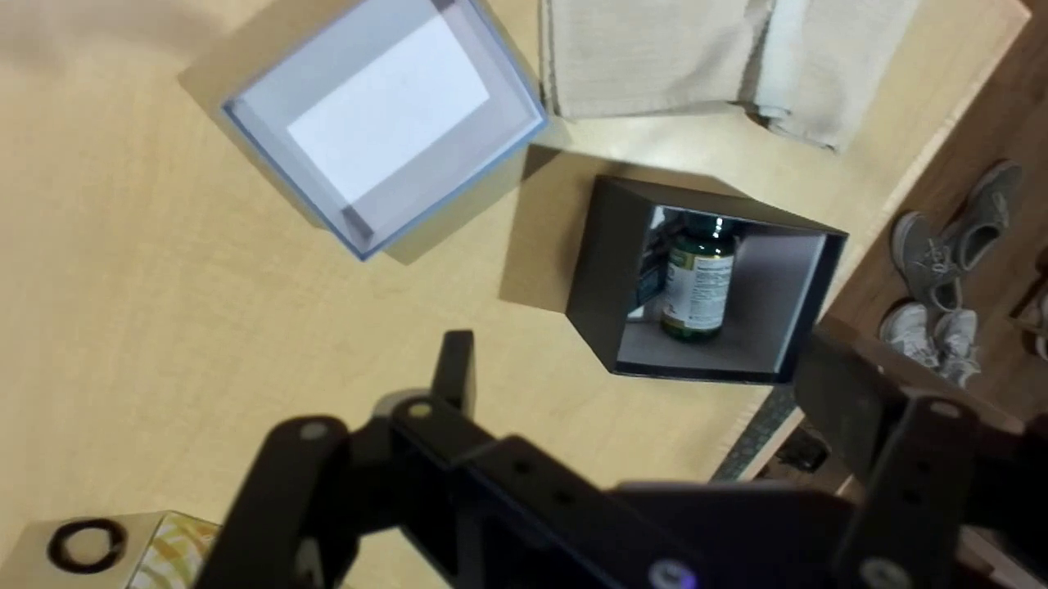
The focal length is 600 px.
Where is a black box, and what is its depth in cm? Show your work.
Position in the image: (788, 254)
Opposite edges: (576, 269), (821, 307)
Span in the image = sqrt((821 - 576)**2 + (307 - 269)**2) = 248 px
Actual span ~ 18.6 cm
Distance from the camera = focal length * actual span / span in the image = 600 * 18.6 / 248 = 45.0 cm
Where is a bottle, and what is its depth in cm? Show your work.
Position in the image: (704, 244)
Opposite edges: (668, 273), (728, 283)
Span in the image = sqrt((728 - 668)**2 + (283 - 273)**2) = 61 px
Actual span ~ 4.8 cm
Distance from the camera = focal length * actual span / span in the image = 600 * 4.8 / 61 = 47.2 cm
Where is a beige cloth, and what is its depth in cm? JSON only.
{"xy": [788, 58], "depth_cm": 43.5}
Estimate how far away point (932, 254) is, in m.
1.699
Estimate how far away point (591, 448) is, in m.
0.578
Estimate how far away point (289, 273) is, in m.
0.448
